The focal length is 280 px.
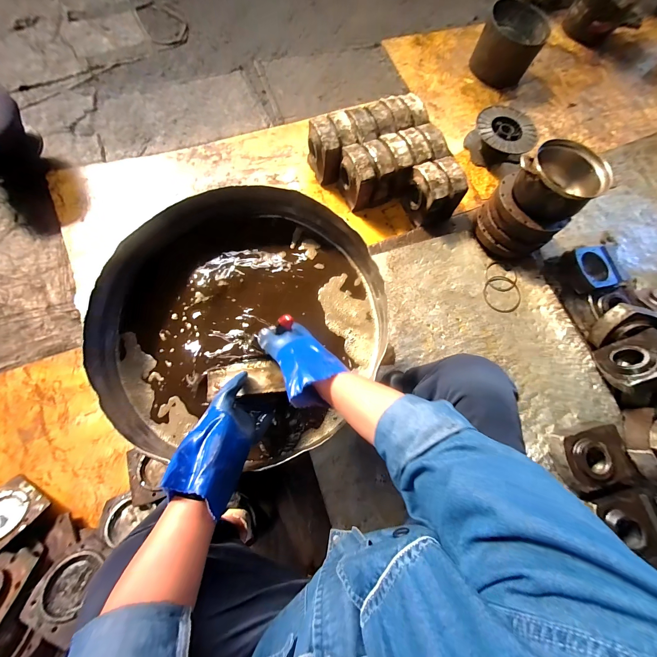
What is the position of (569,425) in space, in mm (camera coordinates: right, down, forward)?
(792, 321, 926)

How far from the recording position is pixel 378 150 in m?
1.01

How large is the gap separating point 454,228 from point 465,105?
0.75 meters

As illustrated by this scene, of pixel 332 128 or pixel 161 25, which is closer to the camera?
pixel 332 128

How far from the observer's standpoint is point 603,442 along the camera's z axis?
82.8 cm

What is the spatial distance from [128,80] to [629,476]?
257.3 cm

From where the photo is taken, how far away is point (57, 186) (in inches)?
51.08

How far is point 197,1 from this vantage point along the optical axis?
5.161ft

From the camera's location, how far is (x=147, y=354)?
0.64 metres

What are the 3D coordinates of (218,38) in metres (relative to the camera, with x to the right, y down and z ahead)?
(-0.592, -1.561, 1.518)

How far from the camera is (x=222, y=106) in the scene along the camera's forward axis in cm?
134.0

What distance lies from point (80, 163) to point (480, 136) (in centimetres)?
183.2

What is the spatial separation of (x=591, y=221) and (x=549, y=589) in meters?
1.52

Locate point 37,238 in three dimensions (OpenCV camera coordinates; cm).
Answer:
(-136.8, -42.5, 132.4)

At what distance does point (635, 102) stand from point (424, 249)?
4.726 ft

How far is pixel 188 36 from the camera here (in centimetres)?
151.1

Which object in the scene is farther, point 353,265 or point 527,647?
point 353,265

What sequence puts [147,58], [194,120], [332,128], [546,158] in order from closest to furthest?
[546,158] < [332,128] < [194,120] < [147,58]

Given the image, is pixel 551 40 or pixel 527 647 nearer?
pixel 527 647

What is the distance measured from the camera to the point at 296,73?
55.33 inches

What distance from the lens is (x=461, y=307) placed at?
1.02 meters

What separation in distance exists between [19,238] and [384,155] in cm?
179.0

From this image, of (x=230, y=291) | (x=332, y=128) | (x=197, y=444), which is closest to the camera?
(x=197, y=444)
